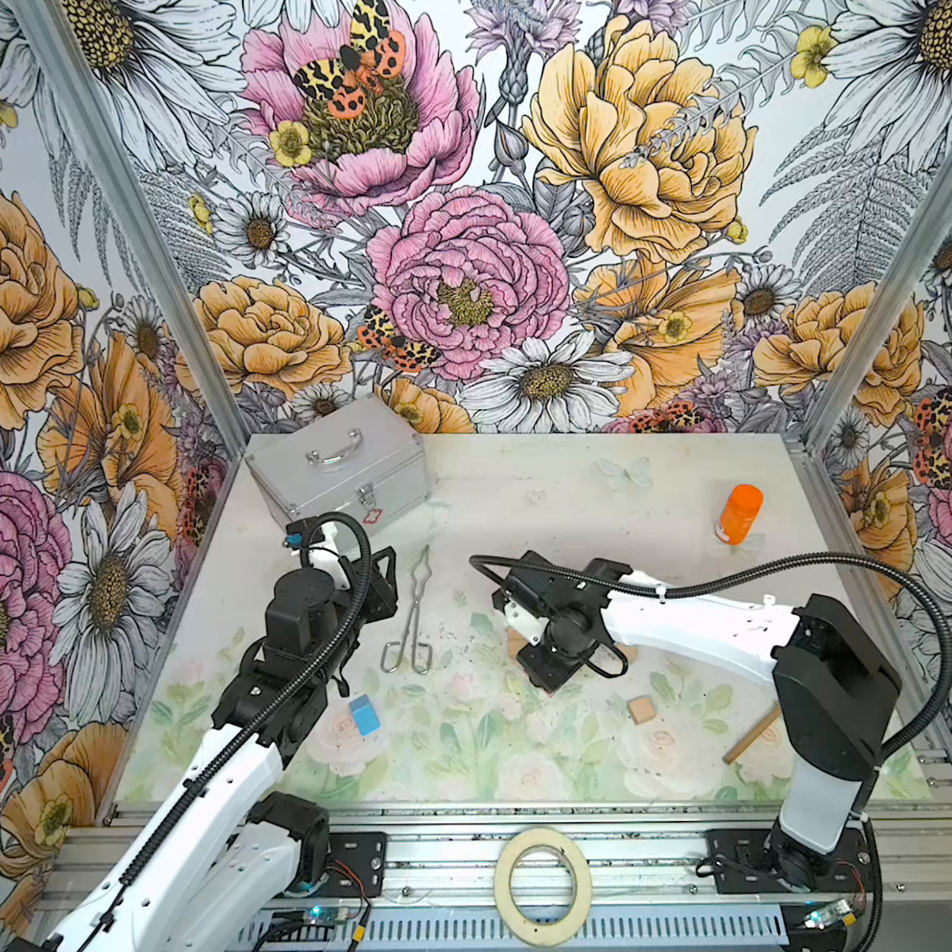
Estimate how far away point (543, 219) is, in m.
0.928
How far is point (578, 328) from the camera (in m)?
1.072
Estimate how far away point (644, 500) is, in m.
1.145
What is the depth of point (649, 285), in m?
1.014
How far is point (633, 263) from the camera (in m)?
0.992
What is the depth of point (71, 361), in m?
0.779
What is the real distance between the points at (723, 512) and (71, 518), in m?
0.980
